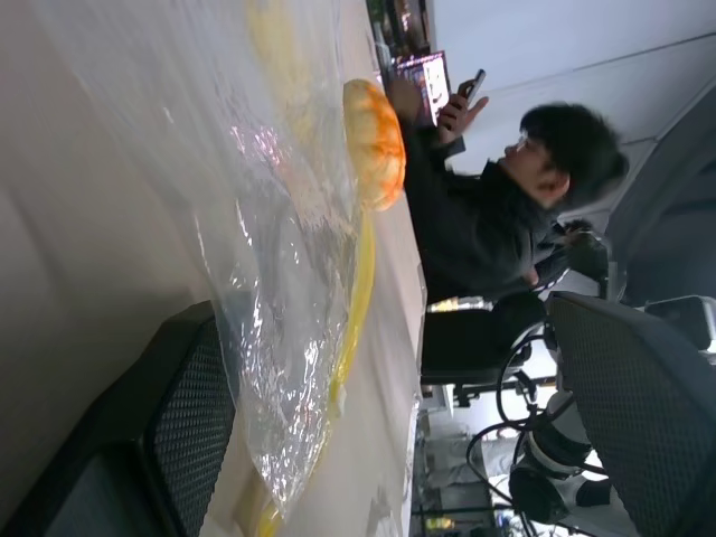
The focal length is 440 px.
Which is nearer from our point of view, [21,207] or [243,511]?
[21,207]

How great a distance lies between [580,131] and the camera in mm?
969

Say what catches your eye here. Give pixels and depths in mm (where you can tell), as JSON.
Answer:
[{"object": "snack", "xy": [375, 139], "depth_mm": 304}, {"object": "crinkled bag", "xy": [281, 257]}]

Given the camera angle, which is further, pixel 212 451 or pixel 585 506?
pixel 585 506

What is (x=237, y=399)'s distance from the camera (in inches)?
3.57

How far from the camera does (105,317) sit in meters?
0.076

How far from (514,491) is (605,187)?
0.781 metres

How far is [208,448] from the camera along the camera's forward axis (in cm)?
7.4

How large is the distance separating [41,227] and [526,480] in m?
0.480

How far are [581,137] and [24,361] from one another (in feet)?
3.608

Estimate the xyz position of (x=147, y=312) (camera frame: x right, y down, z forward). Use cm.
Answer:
(-4.0, 0.8, 8.4)

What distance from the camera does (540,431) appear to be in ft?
1.374

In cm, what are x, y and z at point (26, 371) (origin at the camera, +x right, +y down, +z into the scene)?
(-4.8, 1.4, 6.4)

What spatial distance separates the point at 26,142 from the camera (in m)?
0.068

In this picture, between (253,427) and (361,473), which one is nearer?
(253,427)

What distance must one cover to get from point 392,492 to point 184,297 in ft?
0.753

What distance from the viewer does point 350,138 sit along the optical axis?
11.51 inches

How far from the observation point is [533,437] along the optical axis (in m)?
0.430
